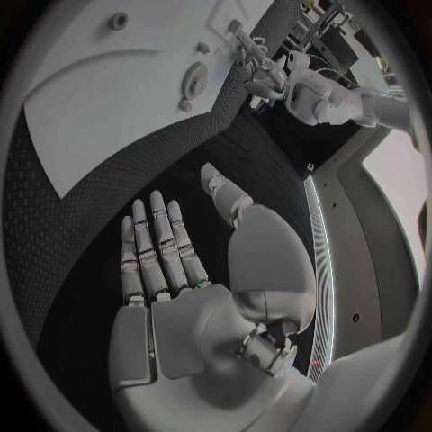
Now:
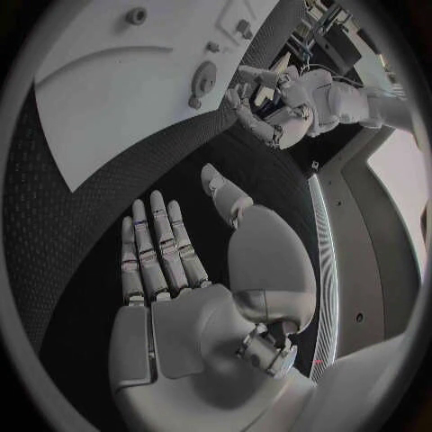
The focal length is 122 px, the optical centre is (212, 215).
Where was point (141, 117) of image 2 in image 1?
[133, 120]
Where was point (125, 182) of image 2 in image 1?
[118, 183]
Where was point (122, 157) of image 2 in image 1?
[115, 159]
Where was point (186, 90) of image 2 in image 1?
[176, 92]
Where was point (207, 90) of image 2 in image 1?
[198, 92]
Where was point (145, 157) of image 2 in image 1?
[138, 159]
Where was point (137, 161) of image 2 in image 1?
[129, 163]
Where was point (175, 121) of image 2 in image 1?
[167, 123]
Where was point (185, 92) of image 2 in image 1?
[175, 94]
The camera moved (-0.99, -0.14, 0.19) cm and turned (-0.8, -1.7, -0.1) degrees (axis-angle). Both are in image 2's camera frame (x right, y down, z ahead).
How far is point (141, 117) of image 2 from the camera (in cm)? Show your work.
In image 1: (133, 120)
Lens distortion: too large to triangulate
Depth: about 12.7 cm
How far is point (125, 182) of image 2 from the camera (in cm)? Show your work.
In image 1: (118, 183)
Lens distortion: too large to triangulate
Depth: about 18.5 cm
